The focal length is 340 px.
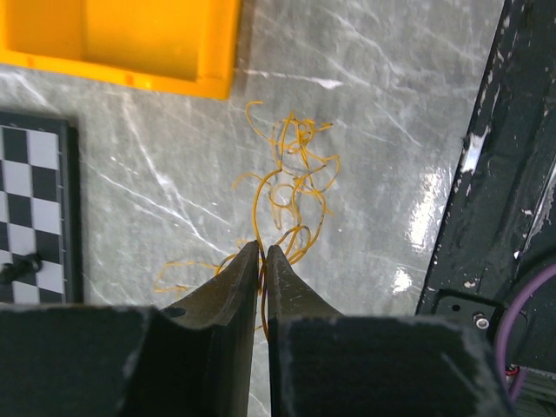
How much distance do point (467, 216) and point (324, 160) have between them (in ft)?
0.417

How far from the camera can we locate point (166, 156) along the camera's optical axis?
0.336 metres

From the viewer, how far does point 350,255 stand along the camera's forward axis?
0.311 meters

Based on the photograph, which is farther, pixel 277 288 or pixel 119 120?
pixel 119 120

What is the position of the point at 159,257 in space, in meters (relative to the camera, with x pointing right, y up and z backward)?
(-0.126, -0.050, -0.364)

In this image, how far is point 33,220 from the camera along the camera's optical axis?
1.215 ft

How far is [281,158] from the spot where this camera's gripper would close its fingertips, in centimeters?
17.1

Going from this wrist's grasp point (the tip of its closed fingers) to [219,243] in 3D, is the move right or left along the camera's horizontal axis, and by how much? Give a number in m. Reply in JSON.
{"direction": "left", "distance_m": 0.052}

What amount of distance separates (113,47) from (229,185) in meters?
0.173

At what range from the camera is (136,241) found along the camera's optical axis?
367 mm

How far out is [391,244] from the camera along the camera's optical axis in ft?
0.983

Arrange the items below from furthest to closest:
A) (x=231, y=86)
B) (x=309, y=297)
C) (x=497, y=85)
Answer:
(x=231, y=86), (x=497, y=85), (x=309, y=297)

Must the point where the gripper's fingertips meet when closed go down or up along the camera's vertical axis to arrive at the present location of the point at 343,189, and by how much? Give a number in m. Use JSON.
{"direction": "up", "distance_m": 0.036}

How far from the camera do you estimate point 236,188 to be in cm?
32.4

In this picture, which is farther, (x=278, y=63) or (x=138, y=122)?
(x=138, y=122)

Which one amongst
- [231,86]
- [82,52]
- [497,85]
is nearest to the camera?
[497,85]

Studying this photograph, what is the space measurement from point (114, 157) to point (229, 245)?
0.152m

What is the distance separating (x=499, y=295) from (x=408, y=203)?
0.352ft

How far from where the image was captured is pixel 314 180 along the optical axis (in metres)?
0.304

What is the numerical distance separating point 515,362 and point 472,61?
0.252 metres

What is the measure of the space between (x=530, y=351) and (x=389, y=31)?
11.34 inches

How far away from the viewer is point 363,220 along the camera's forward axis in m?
0.301

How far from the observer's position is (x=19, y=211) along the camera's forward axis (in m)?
0.372

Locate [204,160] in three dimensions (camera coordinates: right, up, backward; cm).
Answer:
(-6.9, 4.8, -32.6)

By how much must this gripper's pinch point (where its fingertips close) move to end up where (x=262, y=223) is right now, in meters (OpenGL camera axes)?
(-0.008, 0.005, -0.176)

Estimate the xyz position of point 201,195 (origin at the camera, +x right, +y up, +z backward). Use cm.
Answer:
(-7.4, 1.5, -33.5)

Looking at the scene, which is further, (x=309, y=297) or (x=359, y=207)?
(x=359, y=207)
